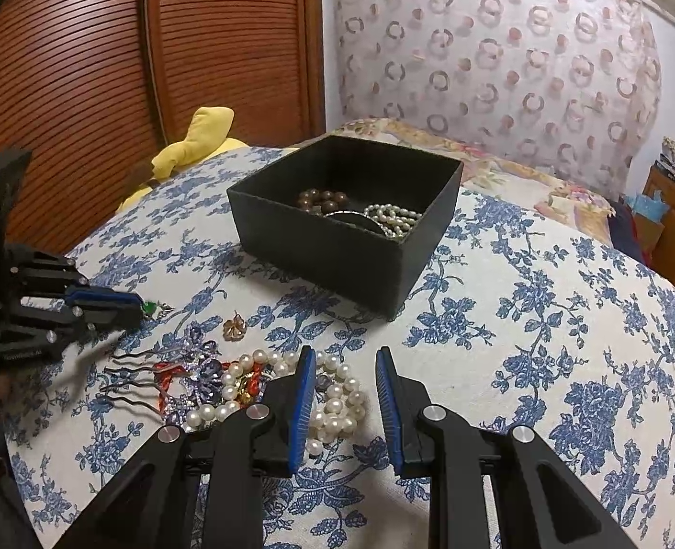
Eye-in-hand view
By my estimate, the surface at <485, 246> is 0.22 meters from the camera.
As the crow flies, the surface at <471, 261> to the surface at <511, 86> is 1.94 meters.
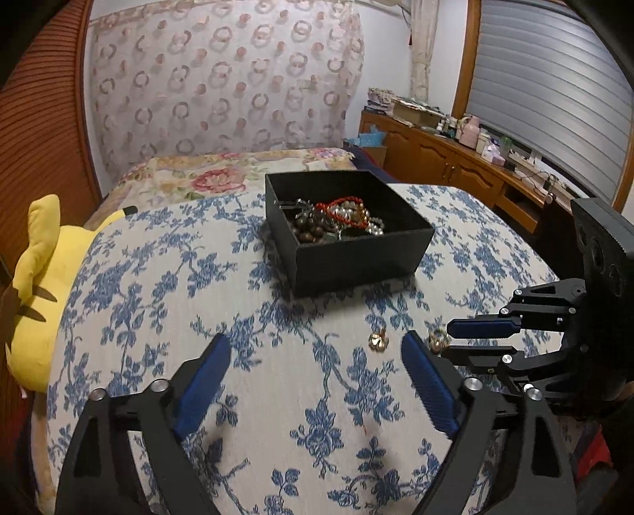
By my estimate, the surface at <118, 291> is 0.18 meters from the camera.
As the crow flies, the surface at <362, 412> to the surface at <118, 291> is 0.24 meters.
